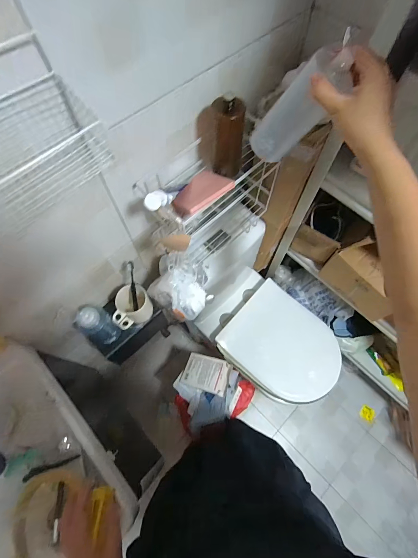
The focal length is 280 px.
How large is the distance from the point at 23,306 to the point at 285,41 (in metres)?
0.812

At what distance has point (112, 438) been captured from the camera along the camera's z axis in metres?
1.074

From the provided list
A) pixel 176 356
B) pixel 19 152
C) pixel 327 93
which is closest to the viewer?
pixel 327 93

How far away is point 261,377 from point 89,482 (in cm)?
63.9

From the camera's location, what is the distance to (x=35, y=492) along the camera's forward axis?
569mm

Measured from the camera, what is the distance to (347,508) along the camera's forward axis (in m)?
1.212

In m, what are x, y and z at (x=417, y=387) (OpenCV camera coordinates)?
(0.214, 0.111, 0.291)

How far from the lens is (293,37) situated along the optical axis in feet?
2.061

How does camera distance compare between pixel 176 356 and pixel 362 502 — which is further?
pixel 176 356

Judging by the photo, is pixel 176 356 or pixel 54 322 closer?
pixel 54 322

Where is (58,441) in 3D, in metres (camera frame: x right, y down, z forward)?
(-0.322, 0.347, 0.605)

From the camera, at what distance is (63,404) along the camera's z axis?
63.8 cm

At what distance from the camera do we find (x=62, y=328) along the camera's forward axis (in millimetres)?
737

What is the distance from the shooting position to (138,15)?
398 millimetres

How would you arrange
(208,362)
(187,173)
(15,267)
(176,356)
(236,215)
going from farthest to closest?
1. (176,356)
2. (208,362)
3. (236,215)
4. (187,173)
5. (15,267)

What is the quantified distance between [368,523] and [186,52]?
5.566 ft

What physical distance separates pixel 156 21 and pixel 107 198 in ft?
0.972

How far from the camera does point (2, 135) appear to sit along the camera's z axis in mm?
367

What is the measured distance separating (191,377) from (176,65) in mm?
974

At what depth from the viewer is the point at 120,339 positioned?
31.44 inches

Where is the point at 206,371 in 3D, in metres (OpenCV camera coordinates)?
(-0.010, 0.359, 1.104)

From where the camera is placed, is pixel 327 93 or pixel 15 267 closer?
pixel 327 93

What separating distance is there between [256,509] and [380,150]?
0.558 metres
